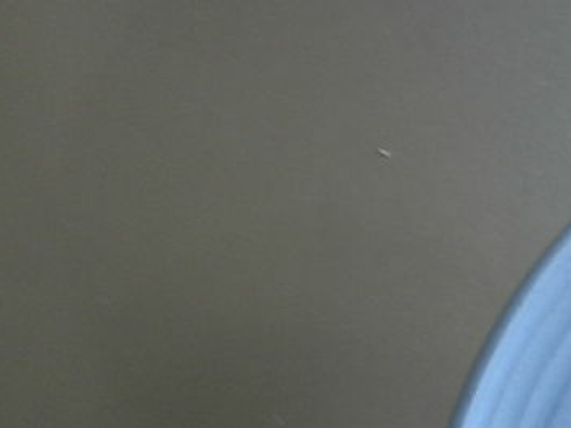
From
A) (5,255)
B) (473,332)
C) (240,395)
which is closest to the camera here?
(5,255)

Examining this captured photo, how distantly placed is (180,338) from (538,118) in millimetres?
151

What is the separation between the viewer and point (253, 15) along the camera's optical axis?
242 millimetres

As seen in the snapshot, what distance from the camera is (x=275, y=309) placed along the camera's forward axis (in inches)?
9.97

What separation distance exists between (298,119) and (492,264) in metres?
0.09

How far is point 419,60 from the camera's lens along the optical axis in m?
0.26

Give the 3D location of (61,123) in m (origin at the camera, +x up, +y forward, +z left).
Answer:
(0.027, 0.231, 0.066)

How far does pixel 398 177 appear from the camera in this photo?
260 millimetres

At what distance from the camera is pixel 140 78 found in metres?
0.23

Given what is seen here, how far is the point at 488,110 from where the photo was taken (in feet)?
0.87

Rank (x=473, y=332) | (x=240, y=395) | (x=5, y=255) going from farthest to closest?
(x=473, y=332)
(x=240, y=395)
(x=5, y=255)

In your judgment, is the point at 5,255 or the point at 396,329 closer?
the point at 5,255

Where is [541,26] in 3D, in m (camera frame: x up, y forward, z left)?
(0.069, 0.268, -0.094)

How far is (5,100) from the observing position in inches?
8.92

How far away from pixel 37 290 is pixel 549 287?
0.498 feet

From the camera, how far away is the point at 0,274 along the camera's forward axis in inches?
9.06

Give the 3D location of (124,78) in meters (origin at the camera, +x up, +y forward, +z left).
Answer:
(0.041, 0.234, 0.048)

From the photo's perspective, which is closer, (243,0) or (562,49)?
(243,0)

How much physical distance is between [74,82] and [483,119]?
13.8cm

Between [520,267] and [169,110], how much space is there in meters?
0.14

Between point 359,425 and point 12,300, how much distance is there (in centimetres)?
12.2

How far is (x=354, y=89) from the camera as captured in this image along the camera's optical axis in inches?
9.95
